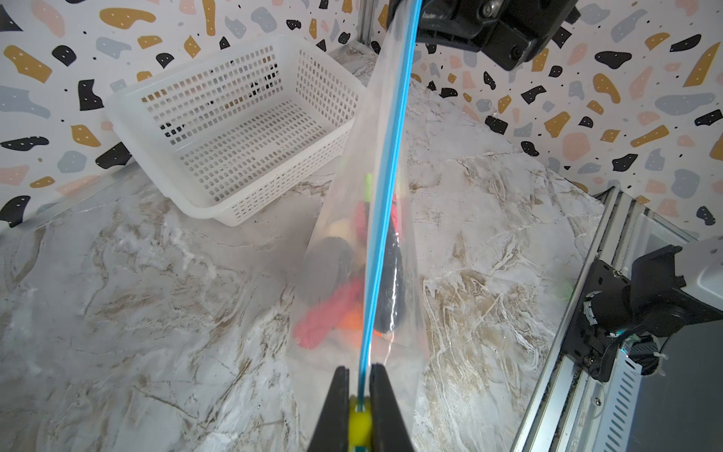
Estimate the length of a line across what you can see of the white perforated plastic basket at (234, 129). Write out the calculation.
Real size ≈ 35.5 cm
Edges: (150, 178), (326, 56)
Size in the image = √((326 - 150)² + (178 - 56)²) = 214 px
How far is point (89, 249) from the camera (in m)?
0.38
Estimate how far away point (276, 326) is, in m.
0.37
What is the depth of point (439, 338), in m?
0.39
